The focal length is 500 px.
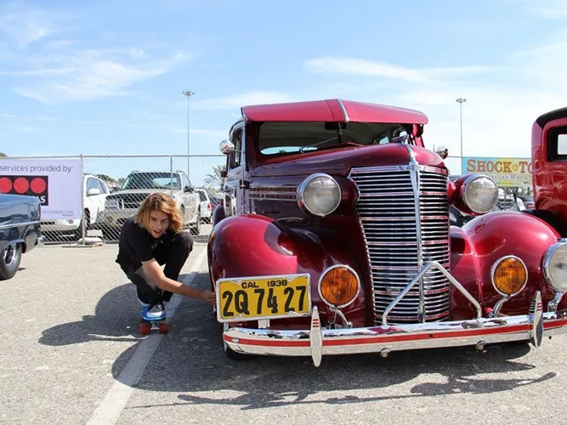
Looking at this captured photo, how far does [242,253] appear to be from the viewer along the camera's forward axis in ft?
9.98

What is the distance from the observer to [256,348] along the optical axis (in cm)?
278

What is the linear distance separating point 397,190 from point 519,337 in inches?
43.8

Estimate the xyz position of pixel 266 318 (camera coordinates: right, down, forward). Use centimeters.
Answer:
(-10, 60, 284)

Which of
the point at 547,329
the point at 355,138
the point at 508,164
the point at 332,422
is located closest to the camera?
the point at 332,422

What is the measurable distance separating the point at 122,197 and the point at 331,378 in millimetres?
9240

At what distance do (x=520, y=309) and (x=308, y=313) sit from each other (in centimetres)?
145

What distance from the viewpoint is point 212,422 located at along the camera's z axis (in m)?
2.53

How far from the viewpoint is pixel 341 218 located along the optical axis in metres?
3.33

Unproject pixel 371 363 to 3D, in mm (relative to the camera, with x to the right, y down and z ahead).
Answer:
(582, 1002, 3328)

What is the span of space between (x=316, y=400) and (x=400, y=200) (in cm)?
129

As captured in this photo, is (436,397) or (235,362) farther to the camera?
(235,362)

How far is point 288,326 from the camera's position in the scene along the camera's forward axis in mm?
2961

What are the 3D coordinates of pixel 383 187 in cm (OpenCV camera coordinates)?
(64, -16, 317)

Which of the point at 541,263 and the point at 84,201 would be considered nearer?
the point at 541,263

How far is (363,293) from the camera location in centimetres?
312

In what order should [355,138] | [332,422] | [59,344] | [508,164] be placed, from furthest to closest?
[508,164] > [355,138] > [59,344] > [332,422]

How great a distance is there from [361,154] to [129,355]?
7.11 feet

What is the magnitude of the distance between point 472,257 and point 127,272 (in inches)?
107

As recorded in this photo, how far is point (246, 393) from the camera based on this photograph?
289cm

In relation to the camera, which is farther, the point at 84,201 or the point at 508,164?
the point at 508,164

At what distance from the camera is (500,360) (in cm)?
335

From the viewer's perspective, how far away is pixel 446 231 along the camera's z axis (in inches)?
129
